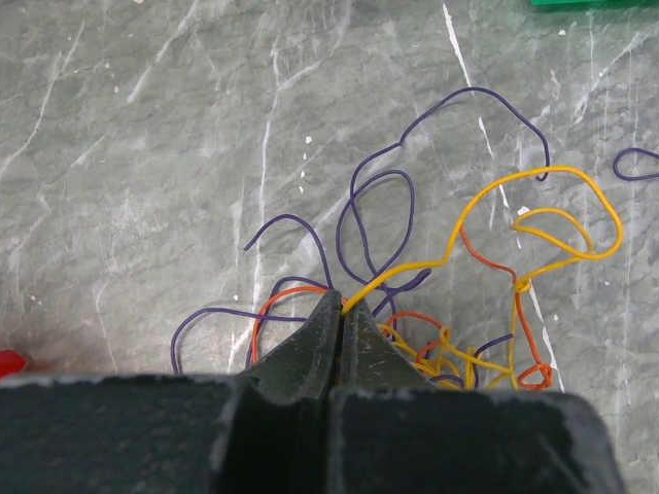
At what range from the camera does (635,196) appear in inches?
9.60

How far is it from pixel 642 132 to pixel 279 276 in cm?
23.1

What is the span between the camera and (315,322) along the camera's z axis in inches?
4.45

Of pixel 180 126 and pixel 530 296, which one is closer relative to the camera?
pixel 530 296

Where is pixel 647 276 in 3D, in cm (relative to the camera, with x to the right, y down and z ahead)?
(17.9, 1.7, 23.5)

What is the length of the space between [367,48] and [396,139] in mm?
60

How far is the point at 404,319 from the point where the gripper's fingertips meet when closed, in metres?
0.091

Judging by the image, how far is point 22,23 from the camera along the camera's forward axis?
0.876 feet

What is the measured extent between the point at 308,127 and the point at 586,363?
200 millimetres

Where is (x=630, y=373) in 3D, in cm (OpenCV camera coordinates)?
(16.2, 6.8, 22.5)

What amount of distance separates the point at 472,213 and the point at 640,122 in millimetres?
123

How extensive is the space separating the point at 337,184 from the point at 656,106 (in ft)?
0.665

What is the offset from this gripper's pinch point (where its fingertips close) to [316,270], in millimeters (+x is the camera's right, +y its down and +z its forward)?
(-13, -6, 89)

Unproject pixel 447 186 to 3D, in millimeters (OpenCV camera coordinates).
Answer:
(67, -34, 246)

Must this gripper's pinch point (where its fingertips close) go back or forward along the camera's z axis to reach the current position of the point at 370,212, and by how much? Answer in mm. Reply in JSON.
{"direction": "forward", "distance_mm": 94}

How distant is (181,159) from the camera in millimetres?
251

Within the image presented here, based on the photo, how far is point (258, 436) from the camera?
4.2 cm

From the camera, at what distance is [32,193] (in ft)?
0.810

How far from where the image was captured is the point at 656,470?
0.215 meters

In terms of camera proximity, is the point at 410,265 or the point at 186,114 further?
the point at 186,114

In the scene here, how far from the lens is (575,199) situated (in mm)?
244

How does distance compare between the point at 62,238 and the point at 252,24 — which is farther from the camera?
the point at 252,24

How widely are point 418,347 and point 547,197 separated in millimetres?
113

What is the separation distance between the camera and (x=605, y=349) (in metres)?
0.227

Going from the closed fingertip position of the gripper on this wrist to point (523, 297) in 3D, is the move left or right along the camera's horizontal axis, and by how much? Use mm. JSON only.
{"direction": "right", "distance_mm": 99}
